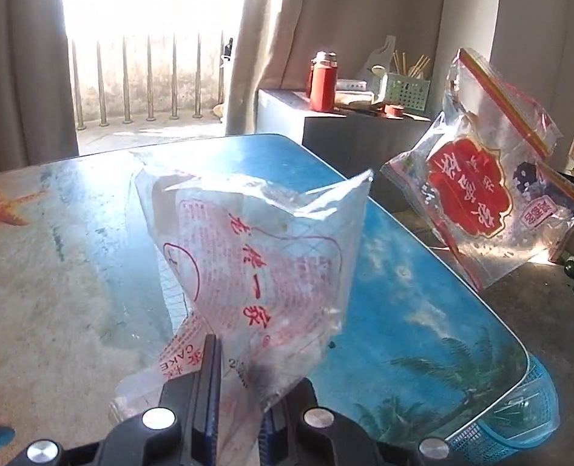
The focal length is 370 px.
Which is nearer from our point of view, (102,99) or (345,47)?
(345,47)

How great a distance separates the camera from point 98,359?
0.249 meters

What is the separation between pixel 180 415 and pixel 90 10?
2296 mm

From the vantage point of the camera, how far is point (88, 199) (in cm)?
43.9

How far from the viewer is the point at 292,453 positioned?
0.068 metres

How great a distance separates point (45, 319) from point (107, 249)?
0.360 feet

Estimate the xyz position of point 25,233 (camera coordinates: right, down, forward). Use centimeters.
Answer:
(-30.6, -0.5, 36.2)

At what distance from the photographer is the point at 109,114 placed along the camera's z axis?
2.045 metres

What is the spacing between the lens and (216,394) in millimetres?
83

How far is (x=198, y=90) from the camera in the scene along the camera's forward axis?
220.9 cm

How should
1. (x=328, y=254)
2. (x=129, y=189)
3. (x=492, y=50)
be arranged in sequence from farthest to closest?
(x=492, y=50), (x=129, y=189), (x=328, y=254)

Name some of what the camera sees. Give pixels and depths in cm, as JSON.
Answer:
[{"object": "beach-print table", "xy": [37, 275], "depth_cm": 31.0}, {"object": "basket", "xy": [516, 414], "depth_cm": 57.0}]

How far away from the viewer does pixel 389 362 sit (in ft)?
0.957

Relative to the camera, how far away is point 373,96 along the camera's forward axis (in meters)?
1.231

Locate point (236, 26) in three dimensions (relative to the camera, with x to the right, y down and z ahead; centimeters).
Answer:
(-15.7, -75.1, 119.9)

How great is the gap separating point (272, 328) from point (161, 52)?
2294mm

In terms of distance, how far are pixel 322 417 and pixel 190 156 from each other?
21.72 inches

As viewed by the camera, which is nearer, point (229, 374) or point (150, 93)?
point (229, 374)
